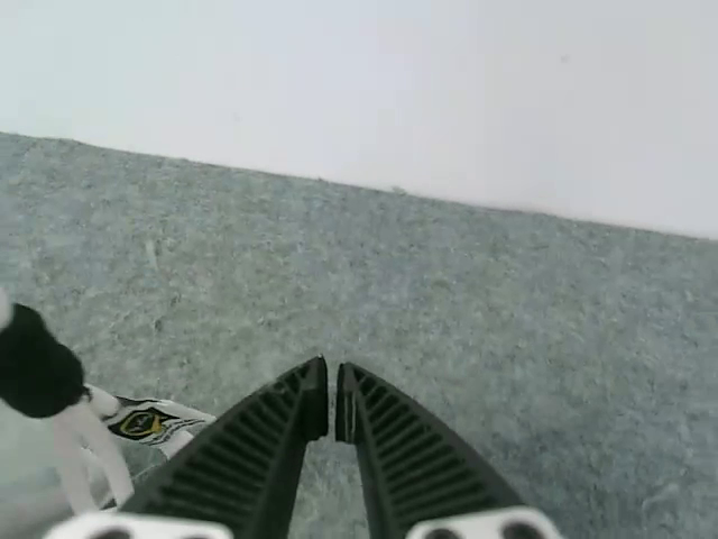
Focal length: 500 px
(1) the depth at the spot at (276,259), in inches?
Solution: 16 inches
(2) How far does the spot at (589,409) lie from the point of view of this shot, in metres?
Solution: 0.33 metres
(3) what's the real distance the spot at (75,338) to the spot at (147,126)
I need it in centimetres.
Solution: 22 centimetres
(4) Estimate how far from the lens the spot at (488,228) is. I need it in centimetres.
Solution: 44 centimetres
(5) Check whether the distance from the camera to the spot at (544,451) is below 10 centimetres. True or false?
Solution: false
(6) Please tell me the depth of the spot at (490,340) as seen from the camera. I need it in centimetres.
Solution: 37 centimetres
